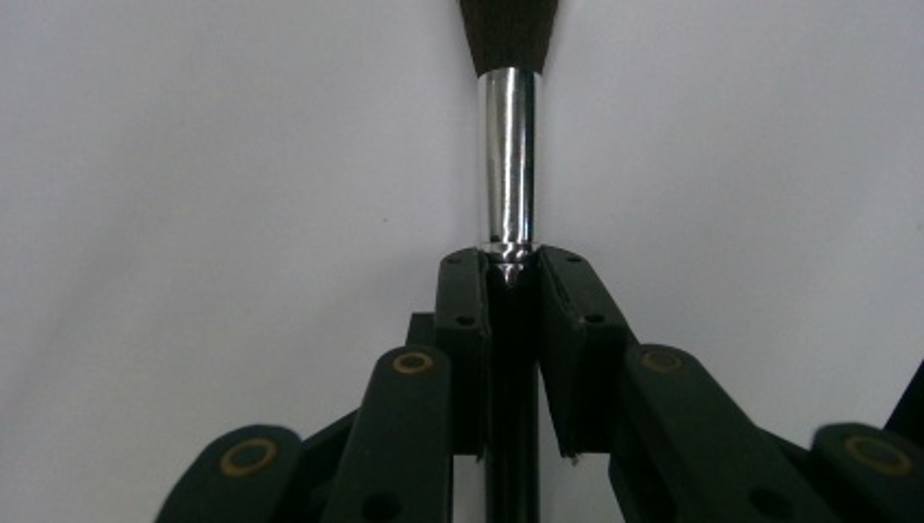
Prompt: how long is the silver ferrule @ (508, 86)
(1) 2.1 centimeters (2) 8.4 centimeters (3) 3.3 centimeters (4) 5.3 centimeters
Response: (3)

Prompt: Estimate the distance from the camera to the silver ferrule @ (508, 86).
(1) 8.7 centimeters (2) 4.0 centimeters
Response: (1)

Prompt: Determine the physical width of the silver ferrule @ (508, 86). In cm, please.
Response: 1.0 centimeters

